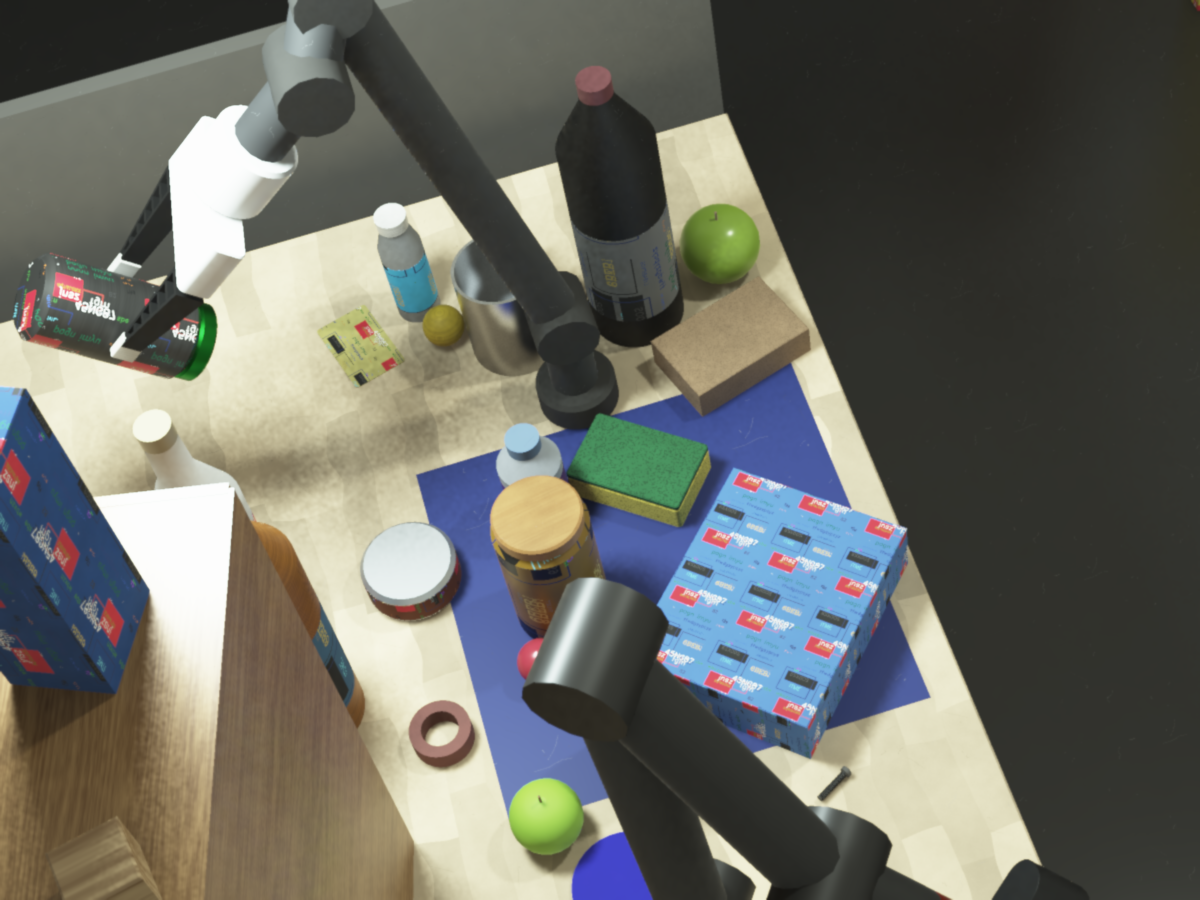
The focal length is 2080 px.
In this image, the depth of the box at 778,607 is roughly 1.70 metres.
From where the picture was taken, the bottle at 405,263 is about 1.93 metres away.
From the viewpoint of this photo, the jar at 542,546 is 1.65 metres away.
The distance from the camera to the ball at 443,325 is 1.95 metres.
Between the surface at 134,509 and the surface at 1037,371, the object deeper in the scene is the surface at 1037,371.
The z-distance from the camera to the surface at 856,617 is 1.69 metres.
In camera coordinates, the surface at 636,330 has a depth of 1.93 metres.
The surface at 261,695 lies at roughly 1.27 metres from the camera.
